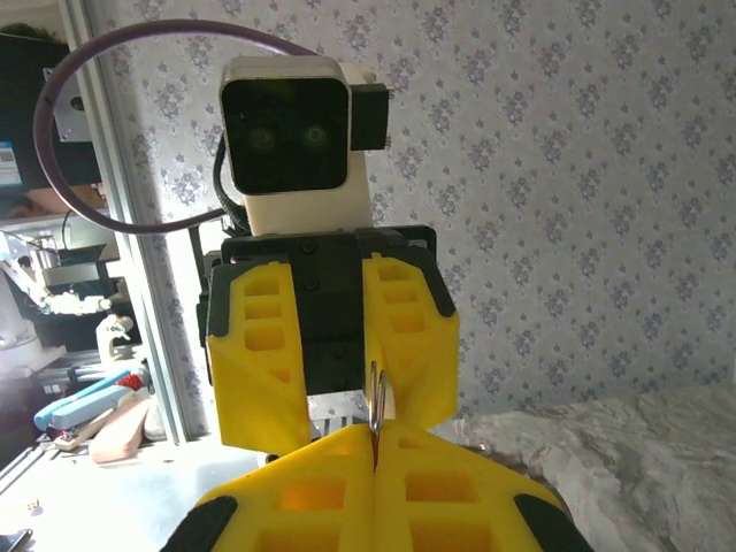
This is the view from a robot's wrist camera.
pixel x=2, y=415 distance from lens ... 103.6 centimeters
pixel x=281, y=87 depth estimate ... 14.6 centimeters
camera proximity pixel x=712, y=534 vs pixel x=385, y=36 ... Pixel x=712, y=534
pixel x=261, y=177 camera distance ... 16.6 centimeters
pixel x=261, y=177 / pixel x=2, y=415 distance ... 124.5 centimeters
